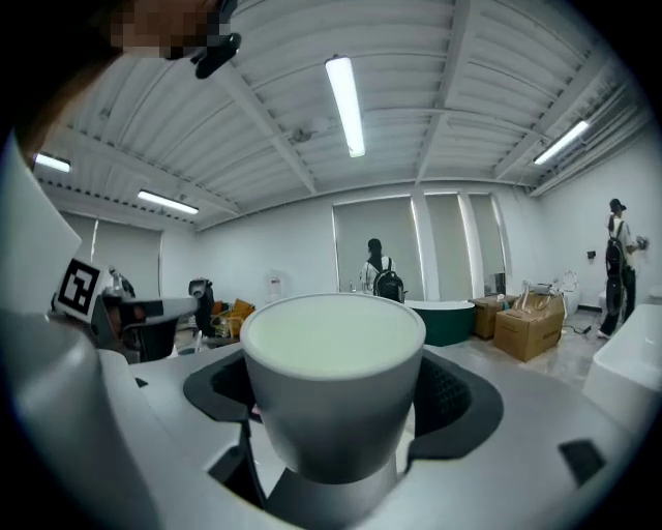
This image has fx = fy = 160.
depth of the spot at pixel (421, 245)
The camera is 3.228 m from the spot at pixel (421, 245).
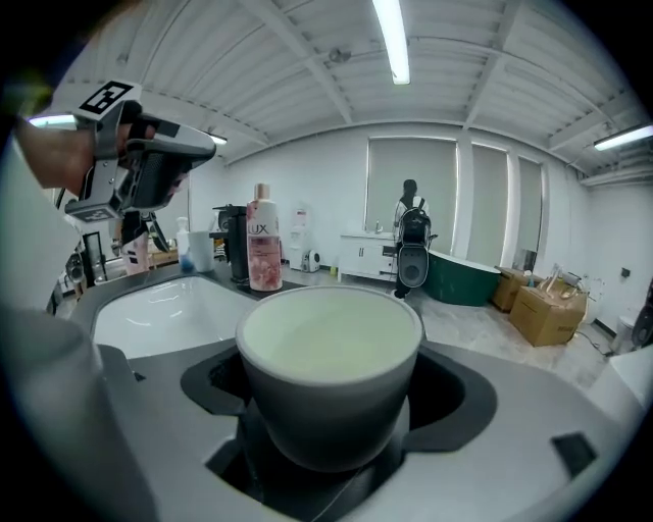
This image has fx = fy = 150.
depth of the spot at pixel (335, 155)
The camera is 3.286 m from the spot at pixel (335, 155).
